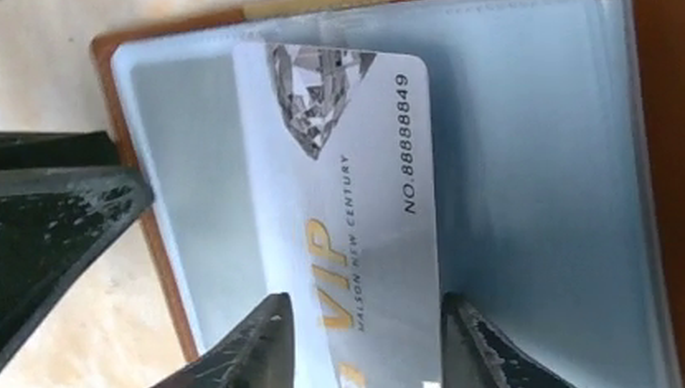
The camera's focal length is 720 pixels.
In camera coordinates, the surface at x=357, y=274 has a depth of 14.7 centimeters.
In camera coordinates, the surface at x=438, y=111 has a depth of 12.6 centimeters.
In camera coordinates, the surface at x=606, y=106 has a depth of 10.5 centimeters.
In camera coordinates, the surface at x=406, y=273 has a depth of 13.7 centimeters.
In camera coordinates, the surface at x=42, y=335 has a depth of 30.6 centimeters.
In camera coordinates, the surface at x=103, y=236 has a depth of 18.4 centimeters.
